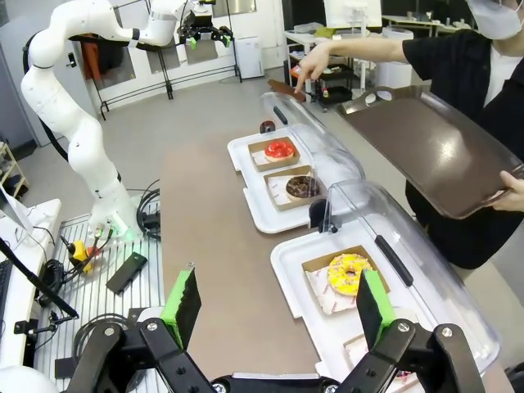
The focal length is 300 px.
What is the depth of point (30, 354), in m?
0.61
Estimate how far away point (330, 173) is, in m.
0.74
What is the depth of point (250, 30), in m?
3.84
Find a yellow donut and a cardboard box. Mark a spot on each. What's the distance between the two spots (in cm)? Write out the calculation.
Yellow donut: pixel (345, 282), depth ~ 55.8 cm
Cardboard box: pixel (282, 202), depth ~ 77.3 cm
Difference in the image plane ~ 19.4 cm
Depth difference = 77.3 - 55.8 = 21.5 cm
Distance = sqrt(difference in the image plane**2 + depth difference**2) = sqrt(19.4**2 + 21.5**2) = 29.0 cm
